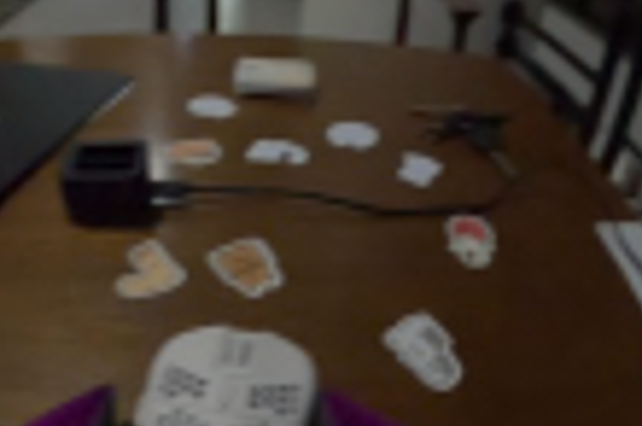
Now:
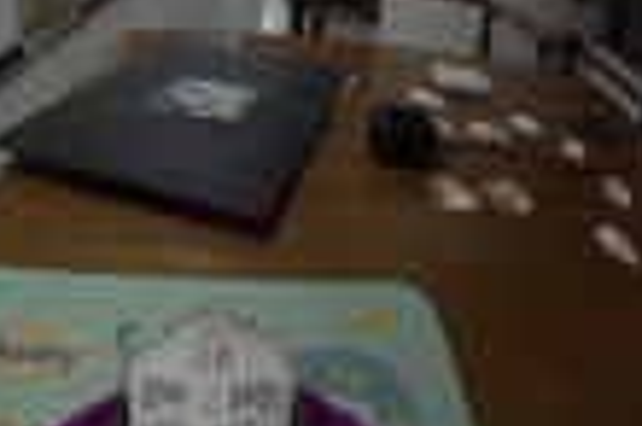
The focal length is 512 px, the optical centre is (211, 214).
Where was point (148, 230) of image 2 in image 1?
out of view
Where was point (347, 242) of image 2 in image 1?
out of view
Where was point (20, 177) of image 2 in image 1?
out of view
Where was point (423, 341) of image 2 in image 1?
out of view
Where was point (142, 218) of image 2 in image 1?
out of view
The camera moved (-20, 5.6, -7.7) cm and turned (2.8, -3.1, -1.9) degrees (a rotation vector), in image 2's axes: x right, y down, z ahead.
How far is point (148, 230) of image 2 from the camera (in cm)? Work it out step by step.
In image 1: out of view, so can't triangulate
Depth ≈ 31.4 cm
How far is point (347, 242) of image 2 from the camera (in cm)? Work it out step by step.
In image 1: out of view, so can't triangulate
Depth ≈ 30.5 cm
